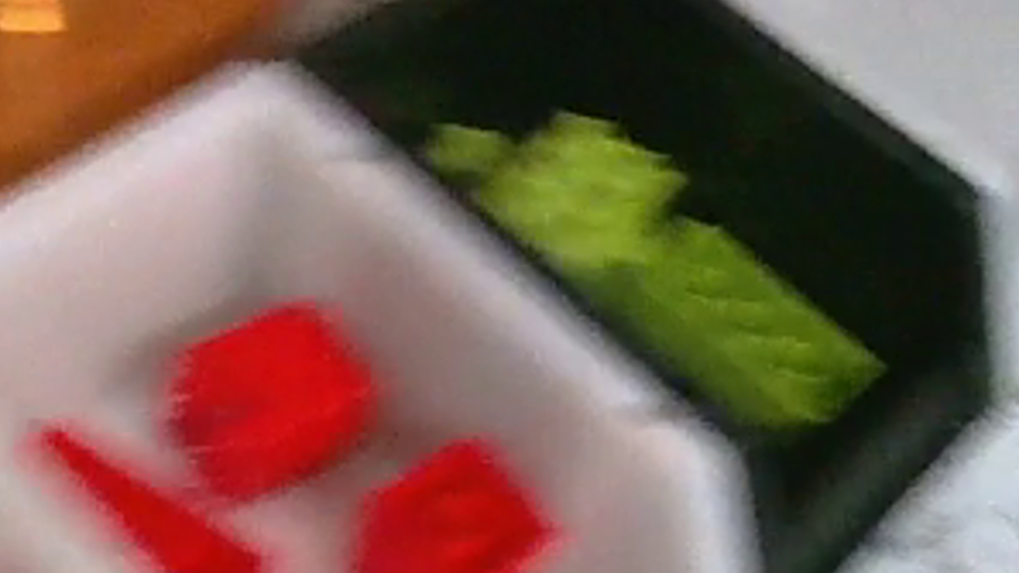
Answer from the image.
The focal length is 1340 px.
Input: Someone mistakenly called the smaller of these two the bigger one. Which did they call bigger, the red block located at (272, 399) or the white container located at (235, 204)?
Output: The red block.
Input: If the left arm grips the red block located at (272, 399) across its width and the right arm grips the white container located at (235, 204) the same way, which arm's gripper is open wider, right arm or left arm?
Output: Right arm.
